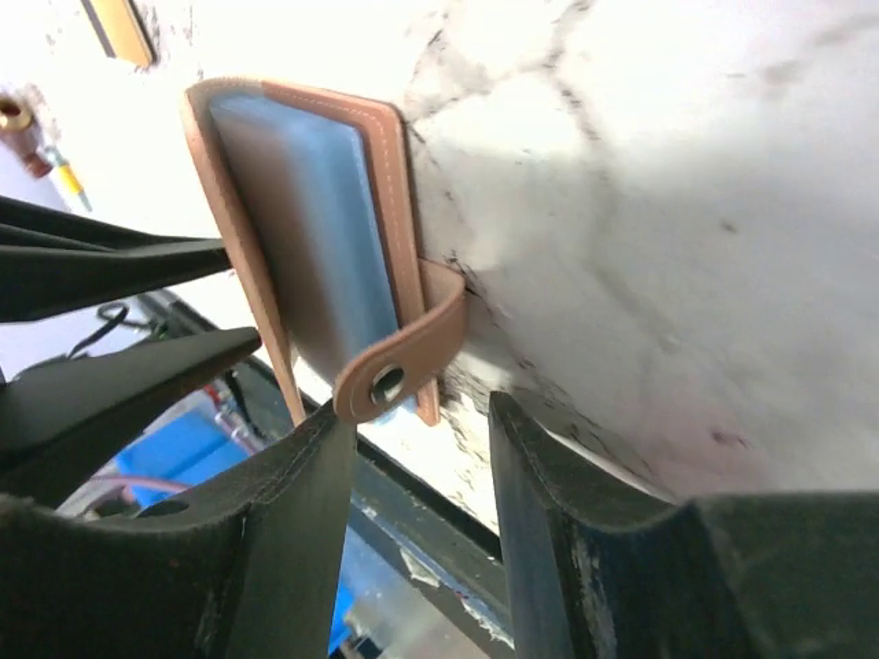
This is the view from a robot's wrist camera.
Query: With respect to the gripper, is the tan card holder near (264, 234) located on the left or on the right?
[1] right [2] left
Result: 2
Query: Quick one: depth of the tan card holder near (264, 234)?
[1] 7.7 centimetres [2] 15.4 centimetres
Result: 2
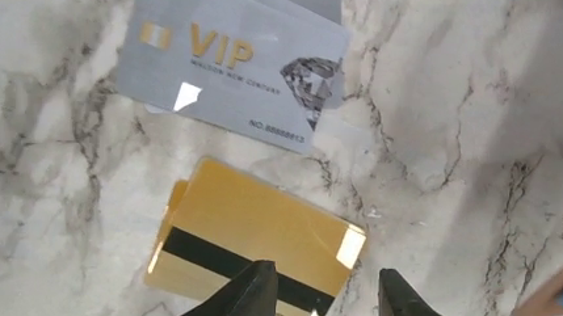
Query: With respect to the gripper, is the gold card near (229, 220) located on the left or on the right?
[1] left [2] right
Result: 1
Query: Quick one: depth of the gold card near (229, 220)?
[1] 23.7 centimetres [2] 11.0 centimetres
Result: 1
